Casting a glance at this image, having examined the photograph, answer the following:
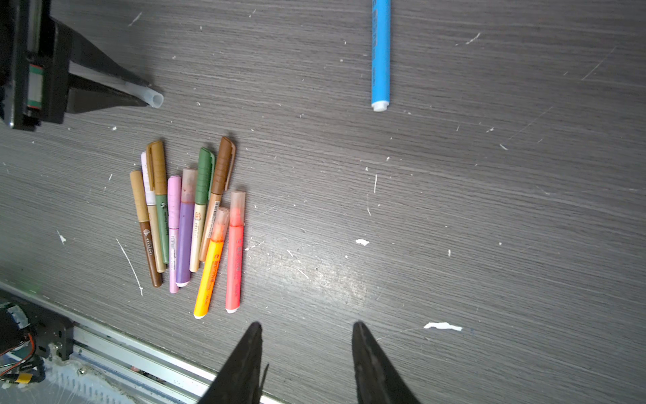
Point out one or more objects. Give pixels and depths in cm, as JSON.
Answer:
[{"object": "blue pen", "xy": [381, 52], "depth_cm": 19.5}, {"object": "brown cap", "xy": [223, 164], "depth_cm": 24.4}]

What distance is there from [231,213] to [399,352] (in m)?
0.226

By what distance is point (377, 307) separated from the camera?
23.7 cm

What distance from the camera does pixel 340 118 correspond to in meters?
0.222

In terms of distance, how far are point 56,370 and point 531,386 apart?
0.632m

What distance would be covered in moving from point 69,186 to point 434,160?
1.533 feet

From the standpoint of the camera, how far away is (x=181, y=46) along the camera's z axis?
0.251 meters

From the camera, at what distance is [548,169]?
189 mm

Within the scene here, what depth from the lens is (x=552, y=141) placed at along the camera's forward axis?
186mm

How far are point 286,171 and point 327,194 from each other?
49mm

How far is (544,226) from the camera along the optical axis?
0.195 m

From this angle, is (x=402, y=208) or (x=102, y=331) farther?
(x=102, y=331)

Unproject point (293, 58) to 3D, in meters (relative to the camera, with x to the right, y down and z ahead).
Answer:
(-0.019, -0.134, 0.225)

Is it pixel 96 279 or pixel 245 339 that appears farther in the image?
pixel 96 279

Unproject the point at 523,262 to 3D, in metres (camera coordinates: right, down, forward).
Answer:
(0.189, 0.049, 0.202)

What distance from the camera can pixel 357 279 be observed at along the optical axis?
238 millimetres

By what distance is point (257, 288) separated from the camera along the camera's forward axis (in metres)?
0.268

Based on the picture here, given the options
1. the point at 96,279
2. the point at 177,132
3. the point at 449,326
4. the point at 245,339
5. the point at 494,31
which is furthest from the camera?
the point at 96,279
